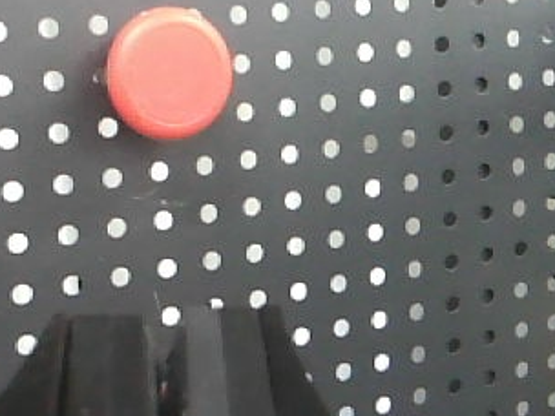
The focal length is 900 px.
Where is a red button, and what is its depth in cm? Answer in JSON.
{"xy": [168, 72], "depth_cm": 26.1}
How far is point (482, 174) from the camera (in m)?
0.336
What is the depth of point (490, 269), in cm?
33.9
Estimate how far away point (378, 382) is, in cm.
32.5
